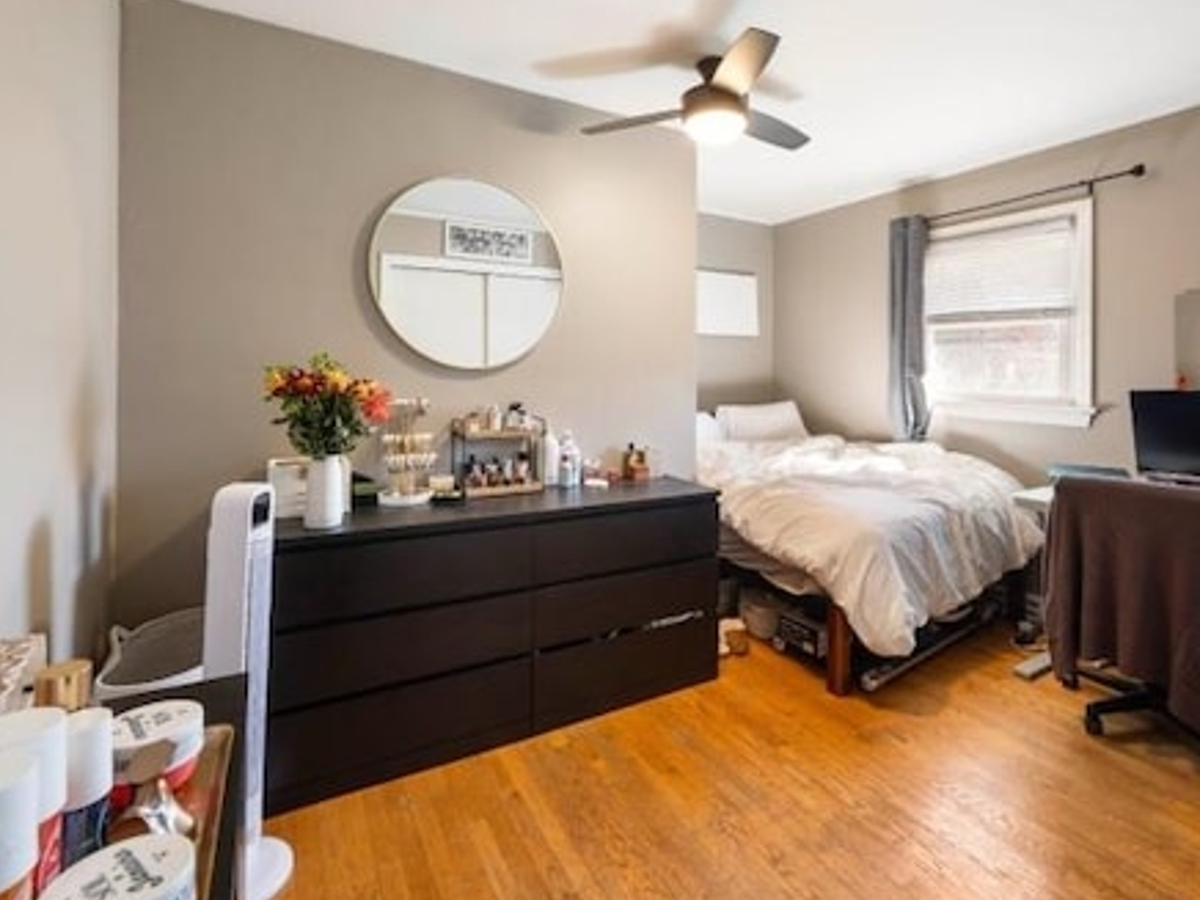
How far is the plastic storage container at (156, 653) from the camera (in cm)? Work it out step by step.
Edge pixels: (96, 675), (202, 653)
True size ≈ 32.1 cm
Apparent size = √((202 - 96)² + (675 - 653)²) = 108 px
Focal length ≈ 620 px
Depth = focal length · true size / apparent size = 620 · 32.1 / 108 = 184.3 cm
